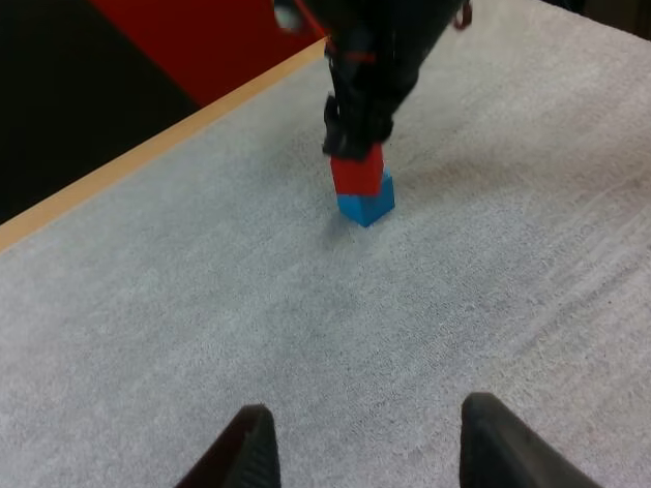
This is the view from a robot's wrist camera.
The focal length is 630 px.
(1) the spot at (77, 224) or the spot at (40, 400) nearer to camera
Solution: The spot at (40, 400).
(2) Judging by depth only, is the spot at (141, 81) nearer to the viewer than the spot at (455, 58)? Return a boolean.
Solution: False
(3) Camera distance of the spot at (235, 328) in cm?
Solution: 52.7 centimeters.
(4) Using depth, how far is the spot at (97, 365) from the spot at (455, 58) in cm?
Solution: 50.6 centimeters.
(5) What's the camera's distance to the spot at (97, 365) in cm?
Solution: 52.6 centimeters.
(6) Could you estimate how far the spot at (449, 332) is from the camera in cm?
Solution: 49.0 centimeters.
